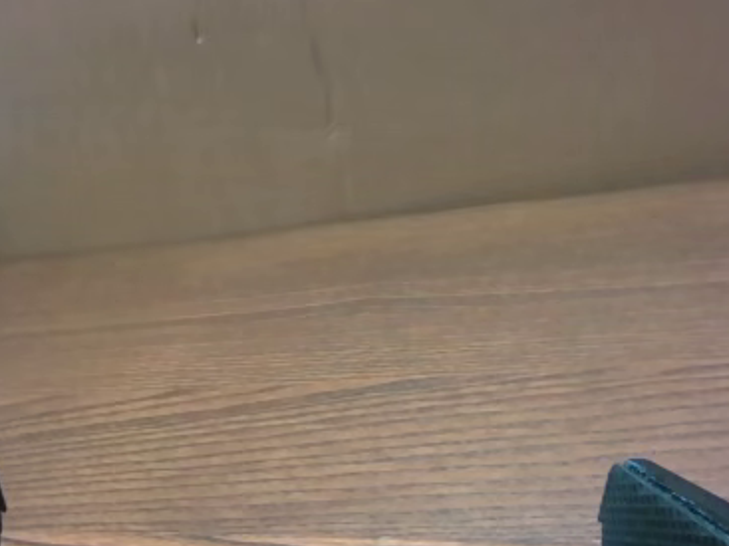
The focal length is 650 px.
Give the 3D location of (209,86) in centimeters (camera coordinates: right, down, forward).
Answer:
(-14.3, -17.2, 57.6)

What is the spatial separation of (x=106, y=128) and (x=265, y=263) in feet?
0.69

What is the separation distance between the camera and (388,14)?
1.757 ft

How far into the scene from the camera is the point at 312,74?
56.6cm

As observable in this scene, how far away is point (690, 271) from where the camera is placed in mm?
470

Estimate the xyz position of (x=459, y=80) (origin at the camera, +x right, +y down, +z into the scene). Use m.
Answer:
(0.081, -0.166, 0.562)

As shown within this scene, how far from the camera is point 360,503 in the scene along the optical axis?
0.33 metres

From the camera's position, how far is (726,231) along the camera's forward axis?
1.670ft

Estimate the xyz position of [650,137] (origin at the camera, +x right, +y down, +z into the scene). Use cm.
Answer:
(24.6, -11.8, 58.1)

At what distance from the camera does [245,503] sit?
340 millimetres

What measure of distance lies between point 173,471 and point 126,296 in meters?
0.26

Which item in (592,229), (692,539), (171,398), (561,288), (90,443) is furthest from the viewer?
(592,229)

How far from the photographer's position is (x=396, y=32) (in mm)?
543

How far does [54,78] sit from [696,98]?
0.57 m

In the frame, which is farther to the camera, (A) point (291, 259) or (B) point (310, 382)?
(A) point (291, 259)

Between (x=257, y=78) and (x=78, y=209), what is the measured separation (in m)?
0.25

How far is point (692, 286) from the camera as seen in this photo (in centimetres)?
45.3

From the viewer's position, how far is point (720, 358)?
38.7 centimetres

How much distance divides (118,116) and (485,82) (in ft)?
1.13

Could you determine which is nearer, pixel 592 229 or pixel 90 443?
pixel 90 443

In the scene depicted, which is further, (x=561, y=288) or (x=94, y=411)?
(x=561, y=288)

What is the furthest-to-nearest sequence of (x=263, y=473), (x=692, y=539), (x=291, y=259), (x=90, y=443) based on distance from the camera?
(x=291, y=259), (x=90, y=443), (x=263, y=473), (x=692, y=539)

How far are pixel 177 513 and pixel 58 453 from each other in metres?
0.11
